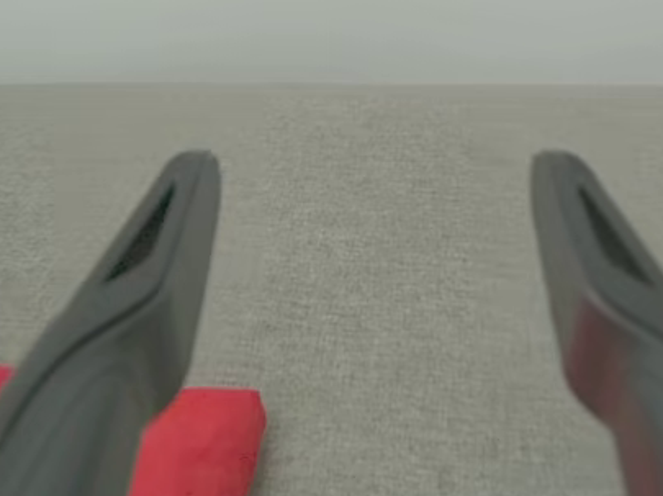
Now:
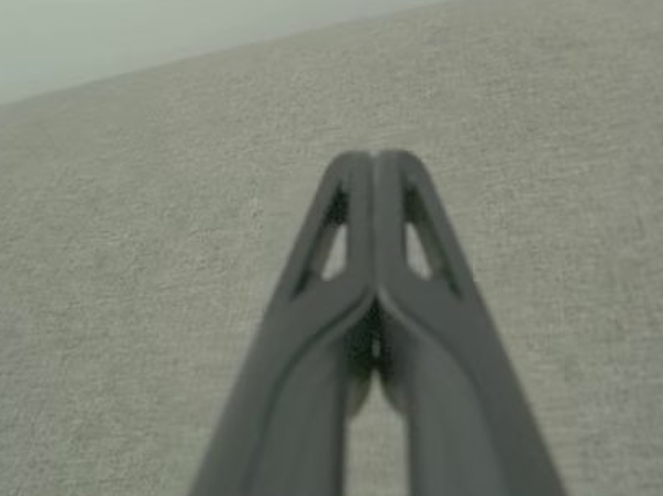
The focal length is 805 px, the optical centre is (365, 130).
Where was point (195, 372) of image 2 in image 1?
hidden
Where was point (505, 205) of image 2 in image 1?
[409, 306]
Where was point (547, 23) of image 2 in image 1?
[476, 134]
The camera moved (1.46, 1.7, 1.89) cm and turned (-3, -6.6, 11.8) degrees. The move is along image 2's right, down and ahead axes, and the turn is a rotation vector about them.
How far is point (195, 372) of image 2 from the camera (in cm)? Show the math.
Match in image 1: hidden, so can't triangulate
Depth by eye ≈ 28.8 cm
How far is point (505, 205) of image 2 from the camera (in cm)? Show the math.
Match in image 1: (409, 306)
Lens distortion: small
Corrected for the turn = (409, 306) rotated by (3, 6.6, -11.8) degrees = (533, 243)
Shift in y = 243 − 205 = 38 px
Pixels from centre = 243 − 130 = 113 px
Depth = (focal length × move down − pixels from centre × move ahead) ÷ shift = (805 × 1.7 − 113 × 1.89) ÷ 38 = (1368.5 − 213.57) ÷ 38 = 1154.93 ÷ 38 = 30.4 cm
